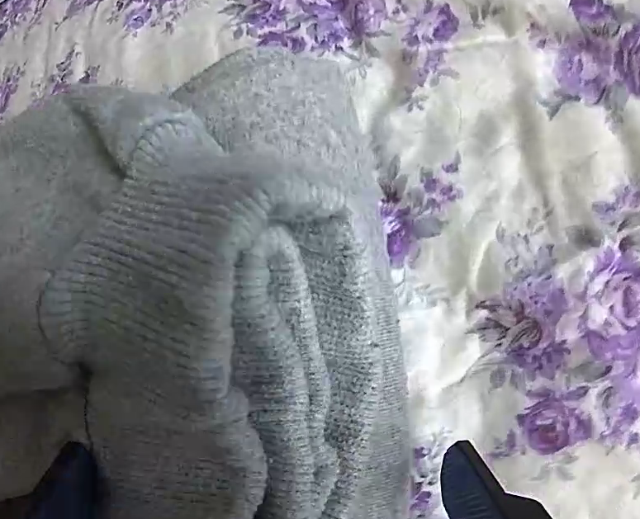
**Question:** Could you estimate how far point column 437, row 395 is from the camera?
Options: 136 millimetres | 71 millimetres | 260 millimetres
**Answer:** 136 millimetres

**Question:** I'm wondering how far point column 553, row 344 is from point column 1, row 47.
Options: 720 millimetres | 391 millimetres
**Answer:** 391 millimetres

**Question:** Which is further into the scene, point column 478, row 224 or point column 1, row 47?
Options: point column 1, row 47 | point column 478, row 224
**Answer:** point column 1, row 47

